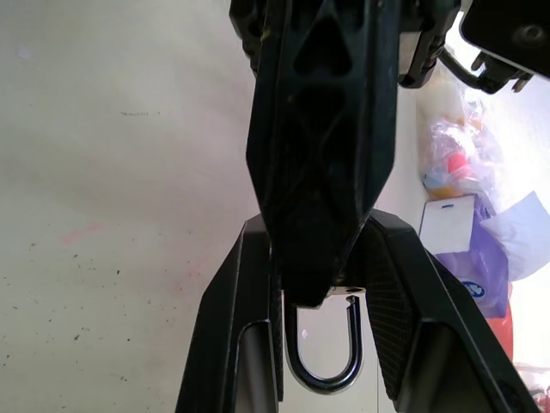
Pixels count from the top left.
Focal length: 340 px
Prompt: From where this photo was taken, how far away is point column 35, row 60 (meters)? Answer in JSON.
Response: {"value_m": 0.145}

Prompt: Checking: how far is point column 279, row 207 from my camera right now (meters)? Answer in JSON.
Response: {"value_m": 0.063}

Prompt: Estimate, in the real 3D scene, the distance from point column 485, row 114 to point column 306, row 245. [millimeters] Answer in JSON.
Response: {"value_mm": 537}

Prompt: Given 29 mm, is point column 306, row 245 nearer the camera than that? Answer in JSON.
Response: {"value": false}

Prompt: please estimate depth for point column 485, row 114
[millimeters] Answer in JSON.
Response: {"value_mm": 487}

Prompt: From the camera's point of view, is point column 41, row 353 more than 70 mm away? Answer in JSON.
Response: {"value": true}

